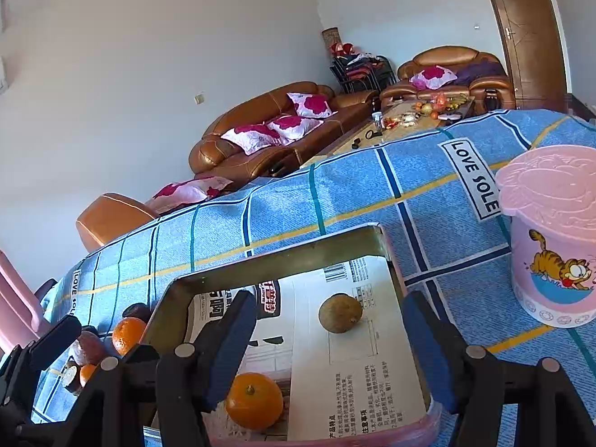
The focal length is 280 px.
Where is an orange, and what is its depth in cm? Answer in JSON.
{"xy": [253, 403], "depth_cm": 12.5}
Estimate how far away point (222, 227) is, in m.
0.292
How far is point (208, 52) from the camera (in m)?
2.317
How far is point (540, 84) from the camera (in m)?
2.589
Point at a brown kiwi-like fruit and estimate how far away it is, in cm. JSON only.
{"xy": [341, 310], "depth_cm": 17.7}
